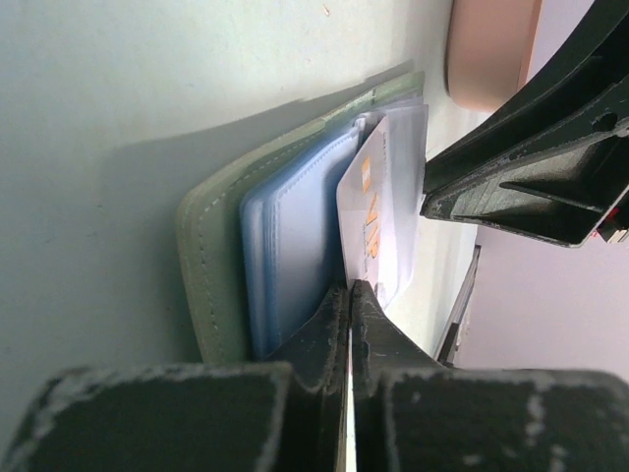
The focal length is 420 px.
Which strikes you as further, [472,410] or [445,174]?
[445,174]

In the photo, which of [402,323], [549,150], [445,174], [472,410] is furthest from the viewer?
[402,323]

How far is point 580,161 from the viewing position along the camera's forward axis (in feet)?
0.577

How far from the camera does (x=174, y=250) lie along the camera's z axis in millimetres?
84

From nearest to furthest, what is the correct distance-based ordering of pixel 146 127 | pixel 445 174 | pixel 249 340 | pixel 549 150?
pixel 146 127
pixel 249 340
pixel 549 150
pixel 445 174

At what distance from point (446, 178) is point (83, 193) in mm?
162

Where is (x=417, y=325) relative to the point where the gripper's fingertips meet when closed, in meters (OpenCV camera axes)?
(0.071, 0.055, 0.187)

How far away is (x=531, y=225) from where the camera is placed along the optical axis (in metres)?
0.194

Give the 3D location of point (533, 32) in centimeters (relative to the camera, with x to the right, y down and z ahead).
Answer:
(11.7, -10.9, 21.5)

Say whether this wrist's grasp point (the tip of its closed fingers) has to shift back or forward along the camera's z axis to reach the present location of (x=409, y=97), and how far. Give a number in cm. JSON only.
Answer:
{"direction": "forward", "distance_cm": 4.2}

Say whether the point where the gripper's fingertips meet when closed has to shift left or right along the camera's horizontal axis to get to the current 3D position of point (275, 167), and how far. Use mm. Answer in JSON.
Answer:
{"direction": "left", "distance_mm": 23}

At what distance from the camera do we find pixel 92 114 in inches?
2.54

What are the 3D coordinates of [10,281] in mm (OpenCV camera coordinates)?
(-40, 6, 59)

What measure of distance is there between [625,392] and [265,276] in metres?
0.081

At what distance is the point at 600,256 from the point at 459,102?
0.529 metres

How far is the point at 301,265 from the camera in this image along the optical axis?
117 mm

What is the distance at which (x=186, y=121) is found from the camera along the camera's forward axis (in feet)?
0.264

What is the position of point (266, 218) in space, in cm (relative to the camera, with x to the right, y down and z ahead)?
(-1.1, -0.4, 9.9)

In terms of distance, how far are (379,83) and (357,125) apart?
1.29 inches

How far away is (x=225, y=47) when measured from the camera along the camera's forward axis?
0.280 ft

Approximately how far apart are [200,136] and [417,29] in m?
0.145

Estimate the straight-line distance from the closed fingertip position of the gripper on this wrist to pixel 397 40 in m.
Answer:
0.102

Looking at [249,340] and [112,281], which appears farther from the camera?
[249,340]

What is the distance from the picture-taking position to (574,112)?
16.7 centimetres

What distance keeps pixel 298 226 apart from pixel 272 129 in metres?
0.026

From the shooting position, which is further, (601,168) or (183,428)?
(601,168)

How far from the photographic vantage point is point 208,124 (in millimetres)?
86
